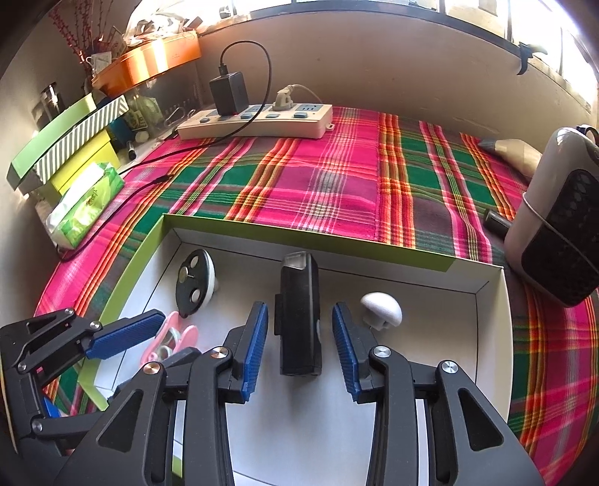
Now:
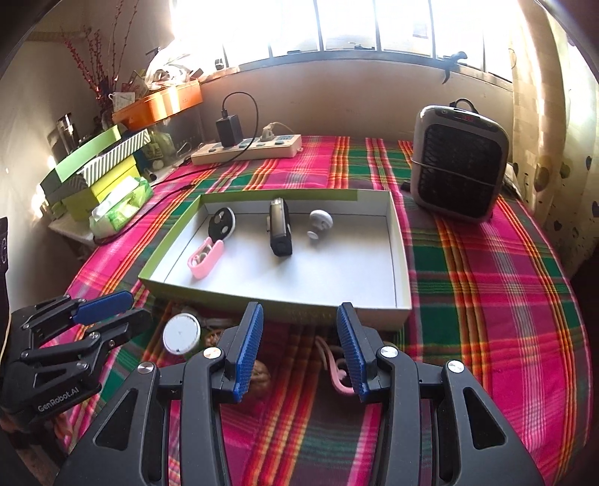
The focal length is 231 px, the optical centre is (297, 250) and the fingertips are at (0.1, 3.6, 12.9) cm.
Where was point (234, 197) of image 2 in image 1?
[216, 224]
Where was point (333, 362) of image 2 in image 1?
out of view
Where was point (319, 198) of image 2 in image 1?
[376, 257]
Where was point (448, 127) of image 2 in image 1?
[593, 179]
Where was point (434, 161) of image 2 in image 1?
[561, 222]
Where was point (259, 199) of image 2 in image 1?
[263, 239]
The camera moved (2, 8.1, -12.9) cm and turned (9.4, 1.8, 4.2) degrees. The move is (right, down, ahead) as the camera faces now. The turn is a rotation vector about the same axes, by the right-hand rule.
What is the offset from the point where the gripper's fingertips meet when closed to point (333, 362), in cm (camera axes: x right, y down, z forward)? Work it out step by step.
Same point in image 1: out of view, so can't triangulate
Depth by eye: about 13.7 cm
Right of the camera: about 2.3 cm
Down from the camera: about 7.3 cm
From the fingertips = (right, down, depth) - fingertips = (2.3, 7.3, 13.7) - (0.1, 3.6, 12.9) = (2.2, 3.7, 0.8) cm
Would the fingertips close on that exact spot? no
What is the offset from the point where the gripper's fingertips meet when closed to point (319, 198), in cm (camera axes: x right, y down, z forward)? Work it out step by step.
Same point in image 1: (376, 257)
Lens distortion: small
With the camera's turn undone = (376, 257) rotated by (-9.4, -1.8, -4.2) degrees = (371, 290)
Disparity in y = 290 - 198 = 92 px
Pixels from centre = 290 - 250 = 40 px
Depth = (focal length * move down - pixels from centre * move ahead) / disparity = (231 * 8.1 - 40 * (-12.9)) / 92 = (1871.1 - (-516)) / 92 = 2387.1 / 92 = 25.9 cm
Right of the camera = (x - centre x) * depth / focal length = (319 - 297) * 25.9 / 231 = 2.5 cm
Down from the camera = (y - centre y) * depth / focal length = (198 - 250) * 25.9 / 231 = -5.8 cm
From the fingertips = (right, down, depth) - fingertips = (2.5, -5.8, 25.9) - (0.1, 3.6, 12.9) = (2.4, -9.4, 13.0) cm
Would the fingertips close on that exact spot? no
